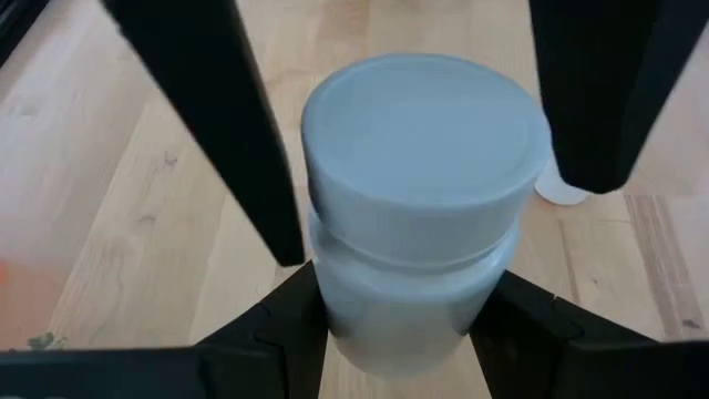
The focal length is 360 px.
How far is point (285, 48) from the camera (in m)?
0.331
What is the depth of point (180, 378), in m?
0.035
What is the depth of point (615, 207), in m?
0.243
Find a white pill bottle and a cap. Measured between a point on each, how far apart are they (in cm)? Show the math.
White pill bottle: pixel (415, 200), depth ≈ 4.2 cm
Cap: pixel (427, 133), depth ≈ 5.0 cm
Difference in the image plane ≈ 1.0 cm
Depth difference = 5.0 − 4.2 = 0.8 cm
Straight-line distance = √(difference in the image plane² + depth difference²) = √(1.0² + 0.8²) = 1.3 cm
